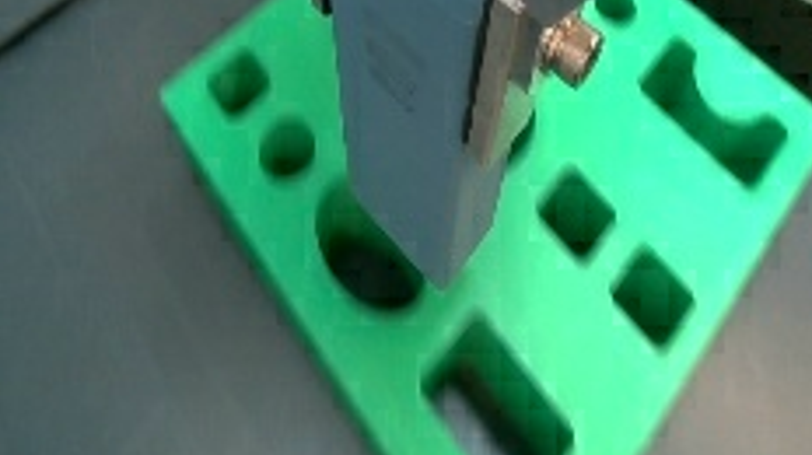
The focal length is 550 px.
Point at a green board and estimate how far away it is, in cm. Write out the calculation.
Pixel: (516, 404)
Endpoints: (317, 356), (764, 68)
Apparent size = √((764 - 317)² + (356 - 68)²) = 532 px
True size ≈ 24.1 cm
Distance = focal length · true size / apparent size = 550 · 24.1 / 532 = 24.9 cm
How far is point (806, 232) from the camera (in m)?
0.288
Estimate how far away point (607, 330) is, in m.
0.220
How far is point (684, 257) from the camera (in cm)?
23.2
